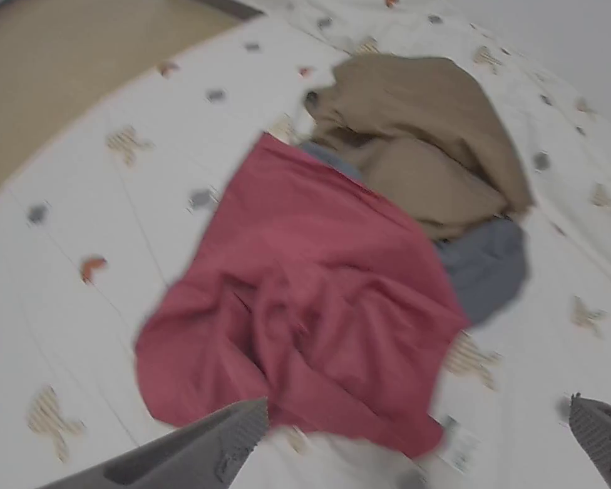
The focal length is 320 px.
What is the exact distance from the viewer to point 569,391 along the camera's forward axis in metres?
0.353

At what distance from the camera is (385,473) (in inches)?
12.53

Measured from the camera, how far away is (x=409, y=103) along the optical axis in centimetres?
38.3

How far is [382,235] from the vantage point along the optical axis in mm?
299

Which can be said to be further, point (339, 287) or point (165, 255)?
point (165, 255)

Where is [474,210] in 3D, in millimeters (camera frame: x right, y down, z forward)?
(198, -41, 348)

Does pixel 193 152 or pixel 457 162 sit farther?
pixel 193 152

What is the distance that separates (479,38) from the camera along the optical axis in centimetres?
64.1

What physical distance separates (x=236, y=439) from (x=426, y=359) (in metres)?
0.261

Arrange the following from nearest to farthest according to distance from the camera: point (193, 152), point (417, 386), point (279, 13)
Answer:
1. point (417, 386)
2. point (193, 152)
3. point (279, 13)

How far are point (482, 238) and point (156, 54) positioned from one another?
1.415m

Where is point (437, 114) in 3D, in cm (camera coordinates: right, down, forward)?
(15.8, -16.8, 37.0)

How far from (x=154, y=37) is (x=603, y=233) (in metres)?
1.745

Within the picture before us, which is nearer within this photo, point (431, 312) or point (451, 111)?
point (431, 312)

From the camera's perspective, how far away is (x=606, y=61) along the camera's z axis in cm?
55.7

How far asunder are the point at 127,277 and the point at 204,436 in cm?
39.9

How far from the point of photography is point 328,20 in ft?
2.219

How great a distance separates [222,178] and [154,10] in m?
1.527

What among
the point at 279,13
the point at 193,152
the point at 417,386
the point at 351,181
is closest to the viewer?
the point at 417,386

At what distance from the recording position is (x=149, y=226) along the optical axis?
454mm

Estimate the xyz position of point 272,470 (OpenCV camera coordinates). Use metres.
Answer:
(-0.051, 0.242, 0.321)

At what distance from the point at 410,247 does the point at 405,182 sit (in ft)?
0.280

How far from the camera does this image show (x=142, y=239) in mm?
444
